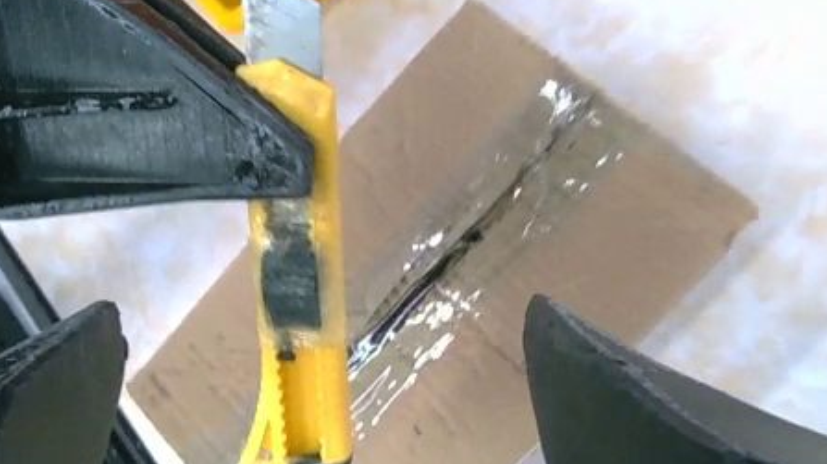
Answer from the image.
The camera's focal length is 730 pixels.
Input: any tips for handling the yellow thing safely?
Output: hold the handle, keep clear of the blade
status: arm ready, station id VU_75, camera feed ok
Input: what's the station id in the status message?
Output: VU_75
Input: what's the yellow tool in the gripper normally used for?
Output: cutting things like tape or cardboard
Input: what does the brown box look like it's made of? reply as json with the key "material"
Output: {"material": "cardboard"}
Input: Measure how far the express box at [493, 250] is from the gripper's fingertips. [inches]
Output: Roughly 7.5 inches.
